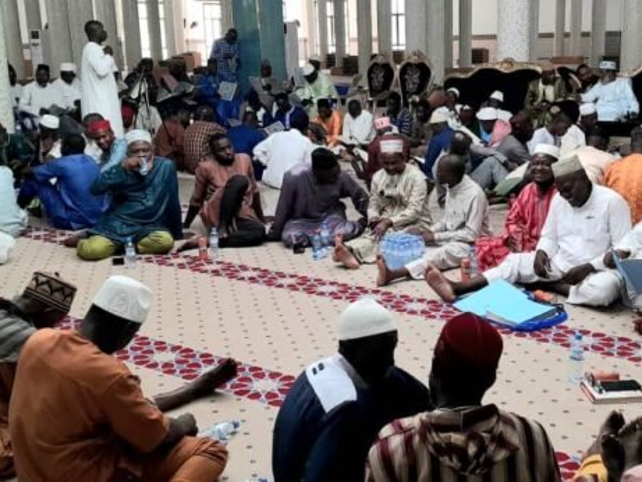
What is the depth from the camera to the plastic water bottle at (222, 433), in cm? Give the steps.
Opposite edges: (199, 434), (240, 424)
True size across the view ≈ 16.5 cm
Size in pixels = √((240 − 199)² + (434 − 424)²) = 42 px
Focal length ≈ 890 px
Depth = focal length × true size ÷ size in pixels = 890 × 16.5 ÷ 42 = 349.6 cm
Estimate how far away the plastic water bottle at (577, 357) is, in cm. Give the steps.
Opposite edges: (577, 331), (576, 383)
True size across the view ≈ 24.2 cm
Size in pixels = √((577 − 576)² + (383 − 331)²) = 52 px
Depth = focal length × true size ÷ size in pixels = 890 × 24.2 ÷ 52 = 414.2 cm
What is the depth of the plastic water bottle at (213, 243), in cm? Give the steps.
Opposite edges: (214, 226), (213, 259)
True size across the view ≈ 24.3 cm
Size in pixels = √((214 − 213)² + (259 − 226)²) = 33 px
Depth = focal length × true size ÷ size in pixels = 890 × 24.3 ÷ 33 = 655.4 cm
